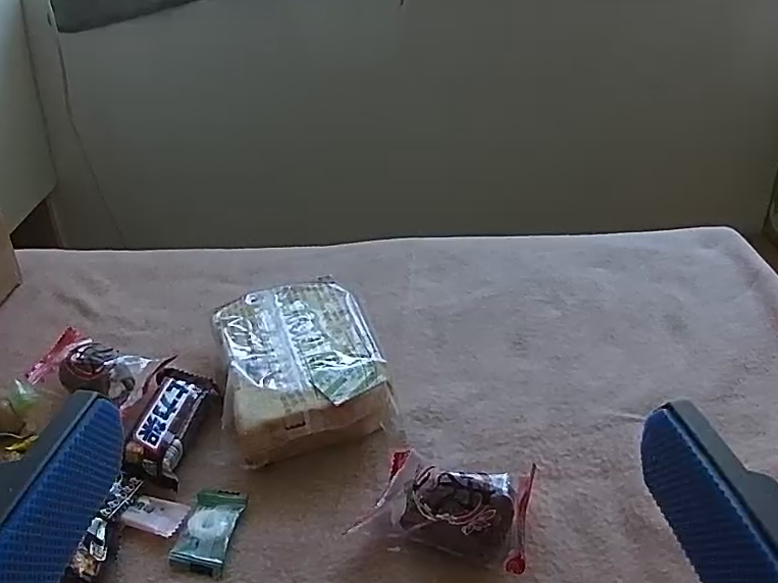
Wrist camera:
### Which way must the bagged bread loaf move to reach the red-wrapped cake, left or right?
Right

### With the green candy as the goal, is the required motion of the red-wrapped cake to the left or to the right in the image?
Left

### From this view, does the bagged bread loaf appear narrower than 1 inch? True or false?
False

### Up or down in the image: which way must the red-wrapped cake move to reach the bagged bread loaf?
Up

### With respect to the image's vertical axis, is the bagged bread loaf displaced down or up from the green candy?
Up

